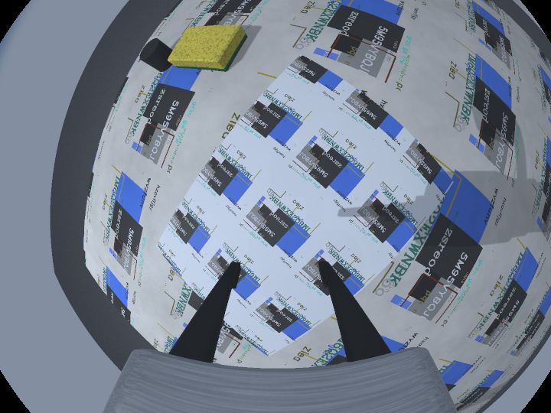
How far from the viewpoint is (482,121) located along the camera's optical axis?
12.5 cm

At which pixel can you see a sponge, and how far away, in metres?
(208,47), 0.170 metres

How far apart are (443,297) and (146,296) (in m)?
0.413

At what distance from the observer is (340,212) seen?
0.579 ft

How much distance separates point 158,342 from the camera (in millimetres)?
261

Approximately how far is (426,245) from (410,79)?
0.174m

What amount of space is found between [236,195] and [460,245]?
25.0 cm

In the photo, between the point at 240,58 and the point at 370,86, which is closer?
the point at 370,86

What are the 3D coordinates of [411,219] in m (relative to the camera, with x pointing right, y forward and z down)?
(0.130, 0.160, 0.012)

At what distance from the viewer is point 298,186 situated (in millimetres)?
184

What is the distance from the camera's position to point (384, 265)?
0.554ft

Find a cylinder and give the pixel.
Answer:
(156, 55)

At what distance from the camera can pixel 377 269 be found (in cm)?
17.1

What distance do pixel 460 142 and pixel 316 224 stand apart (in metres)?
0.184

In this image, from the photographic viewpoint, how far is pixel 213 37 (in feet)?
0.551

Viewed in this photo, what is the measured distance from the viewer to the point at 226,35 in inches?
6.46

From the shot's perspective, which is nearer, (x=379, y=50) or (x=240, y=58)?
(x=379, y=50)

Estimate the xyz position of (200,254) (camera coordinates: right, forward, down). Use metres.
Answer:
(-0.088, 0.216, 0.056)
